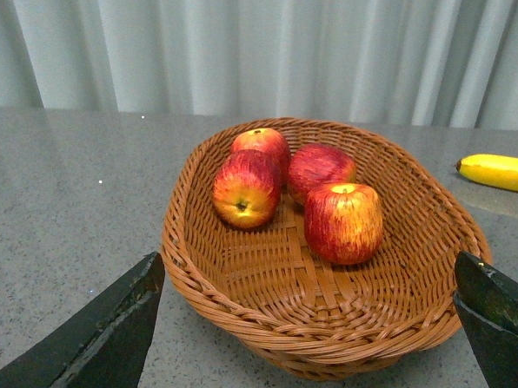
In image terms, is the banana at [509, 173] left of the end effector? No
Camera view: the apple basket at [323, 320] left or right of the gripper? Right
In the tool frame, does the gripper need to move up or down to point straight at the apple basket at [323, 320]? Down
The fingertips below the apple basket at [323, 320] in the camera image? No
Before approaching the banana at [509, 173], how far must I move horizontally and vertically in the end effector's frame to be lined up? Right 290 mm and down 134 mm
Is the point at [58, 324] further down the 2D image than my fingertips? Yes
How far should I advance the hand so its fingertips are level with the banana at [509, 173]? Around 304 mm
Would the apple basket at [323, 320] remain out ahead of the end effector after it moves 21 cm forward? No
